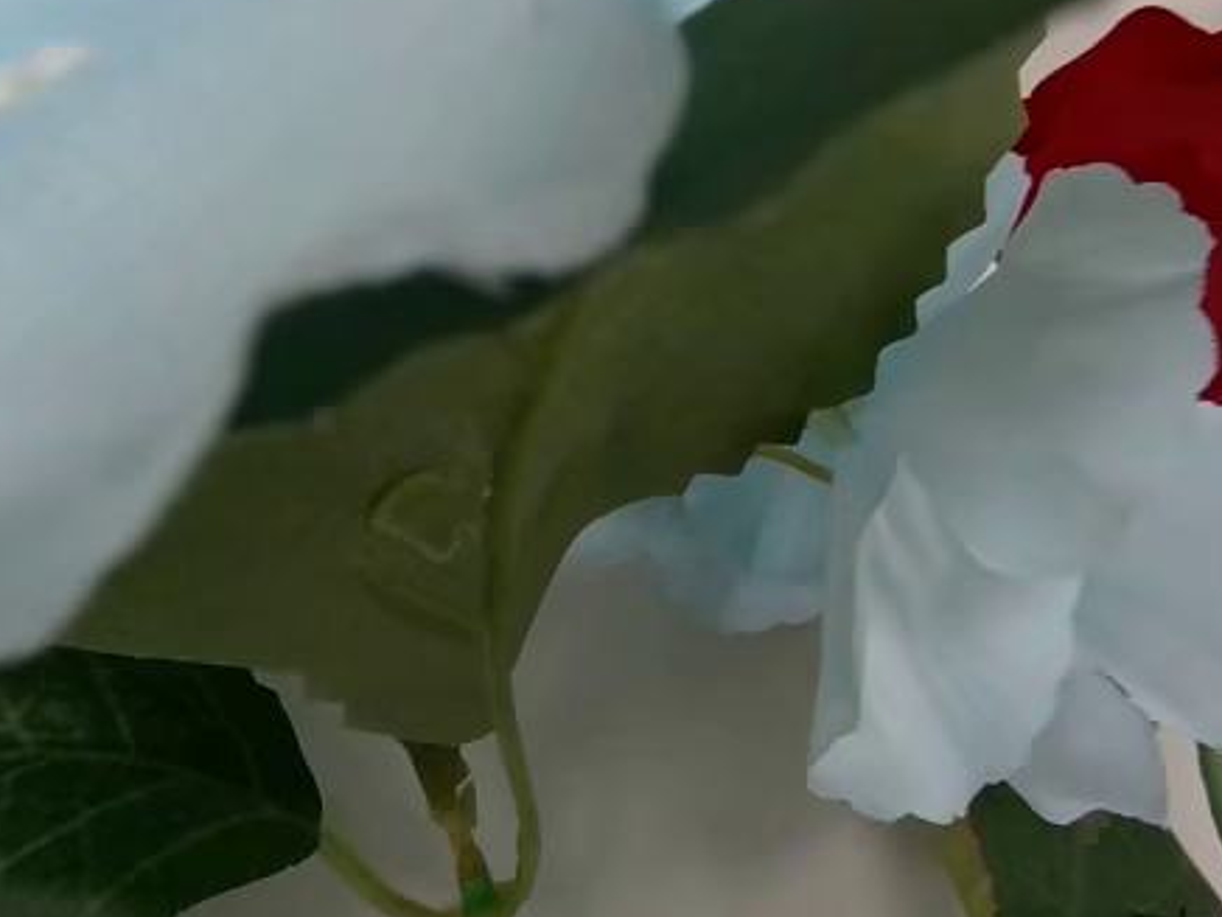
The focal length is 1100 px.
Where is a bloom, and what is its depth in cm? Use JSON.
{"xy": [1088, 478], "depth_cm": 8.7}
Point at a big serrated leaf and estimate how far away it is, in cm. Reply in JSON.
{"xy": [1060, 915], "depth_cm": 14.1}
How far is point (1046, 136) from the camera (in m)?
0.135
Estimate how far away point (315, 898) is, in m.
0.128
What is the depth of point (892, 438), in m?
0.094
